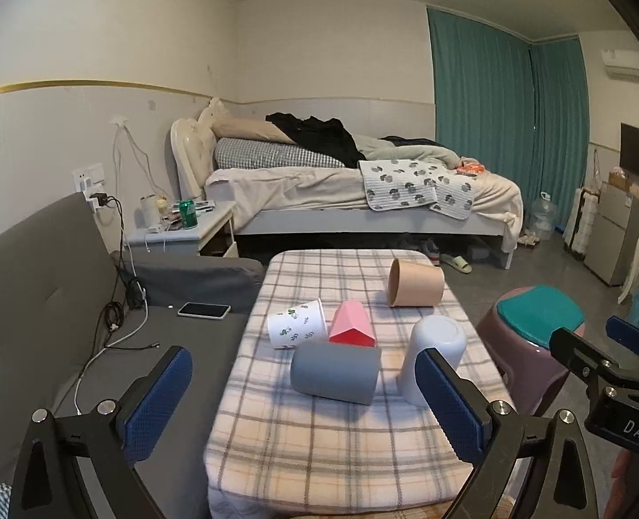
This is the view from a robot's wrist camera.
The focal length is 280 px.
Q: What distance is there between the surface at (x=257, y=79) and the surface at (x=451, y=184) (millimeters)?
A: 2254 millimeters
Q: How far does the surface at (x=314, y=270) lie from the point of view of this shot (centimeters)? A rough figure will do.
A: 62 centimeters
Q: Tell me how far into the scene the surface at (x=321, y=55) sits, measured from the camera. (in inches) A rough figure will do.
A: 90 inches
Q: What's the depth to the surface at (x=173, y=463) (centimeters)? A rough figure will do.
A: 35 centimeters
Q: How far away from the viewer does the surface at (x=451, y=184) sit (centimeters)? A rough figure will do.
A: 139 centimeters
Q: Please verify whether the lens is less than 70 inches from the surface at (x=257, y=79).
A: no
